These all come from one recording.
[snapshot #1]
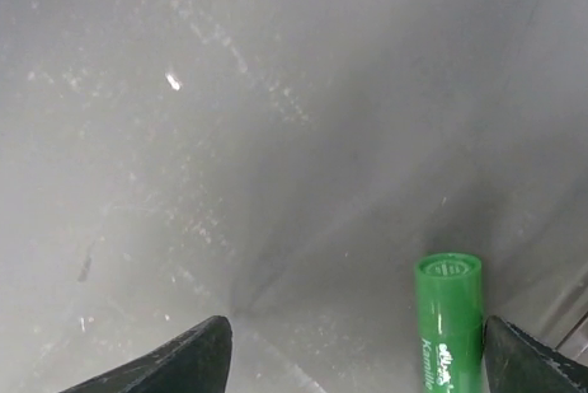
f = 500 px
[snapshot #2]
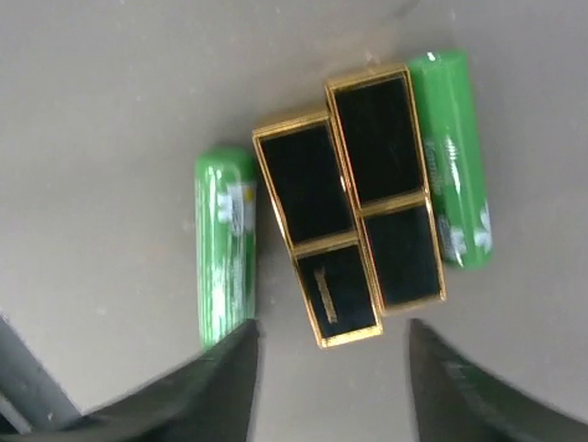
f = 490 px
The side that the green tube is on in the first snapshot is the right.
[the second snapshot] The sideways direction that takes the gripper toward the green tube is right.
